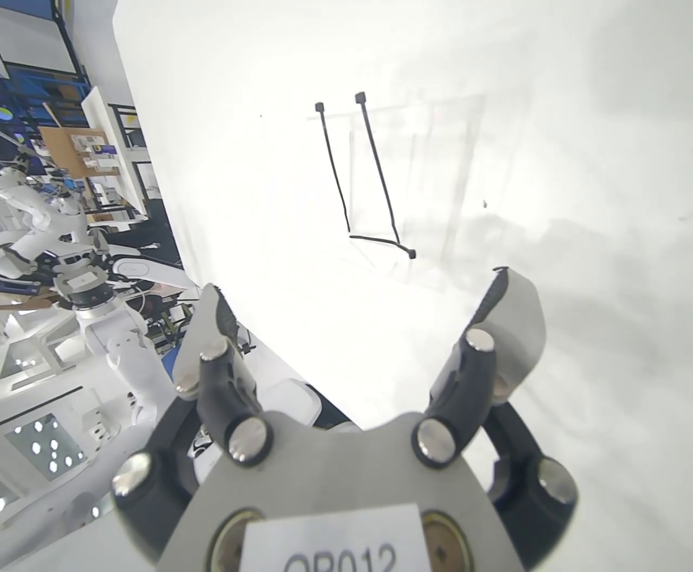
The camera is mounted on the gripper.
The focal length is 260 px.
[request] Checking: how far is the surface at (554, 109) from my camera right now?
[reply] ~4.4 inches
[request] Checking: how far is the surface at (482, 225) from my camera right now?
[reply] ~5.7 inches
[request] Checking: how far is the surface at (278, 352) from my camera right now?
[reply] ~16.5 inches
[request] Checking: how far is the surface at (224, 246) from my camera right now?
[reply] ~17.5 inches
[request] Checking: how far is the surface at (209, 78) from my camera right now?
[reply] ~11.8 inches
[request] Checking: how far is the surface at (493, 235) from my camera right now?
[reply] ~5.6 inches
